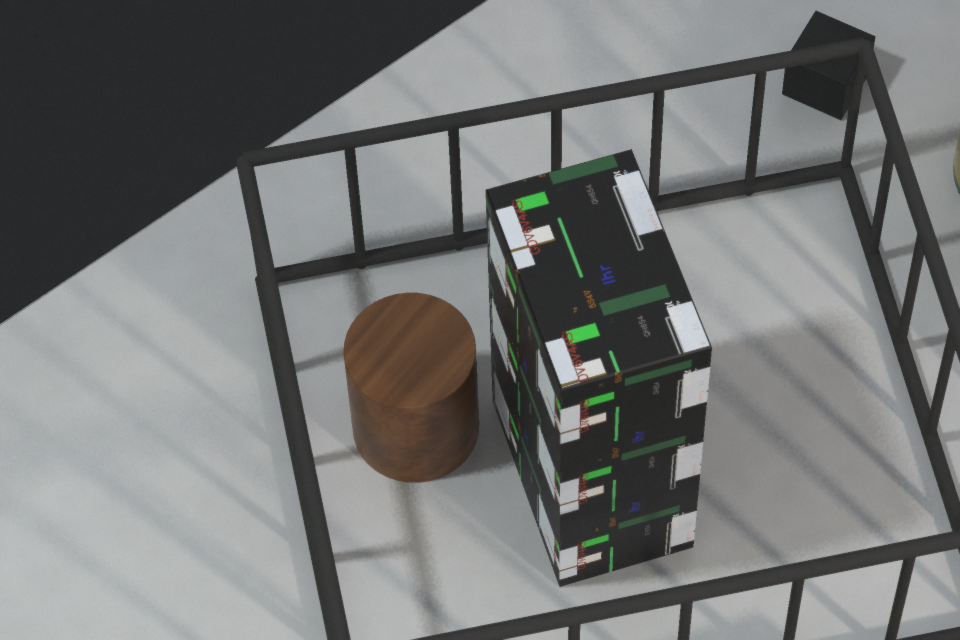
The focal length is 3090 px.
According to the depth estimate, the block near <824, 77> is 146 centimetres from the camera.
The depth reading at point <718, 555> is 137 centimetres.
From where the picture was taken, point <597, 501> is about 130 centimetres away.
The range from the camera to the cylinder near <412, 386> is 133 centimetres.
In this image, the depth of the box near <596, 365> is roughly 121 centimetres.
